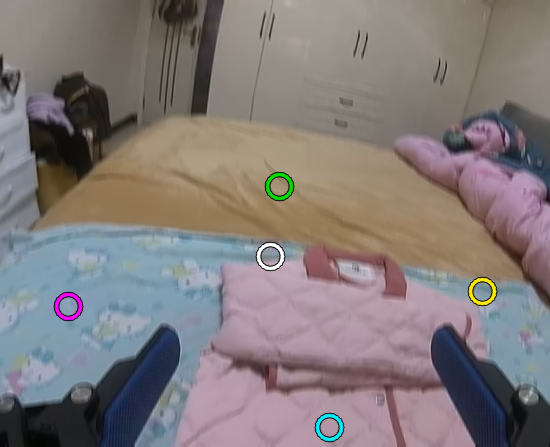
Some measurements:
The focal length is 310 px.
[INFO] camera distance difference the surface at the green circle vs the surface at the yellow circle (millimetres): 338
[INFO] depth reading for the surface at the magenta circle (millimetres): 454
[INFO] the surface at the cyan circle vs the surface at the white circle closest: surface at the cyan circle
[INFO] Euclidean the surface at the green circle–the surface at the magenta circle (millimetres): 746
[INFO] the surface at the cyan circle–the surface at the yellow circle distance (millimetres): 614
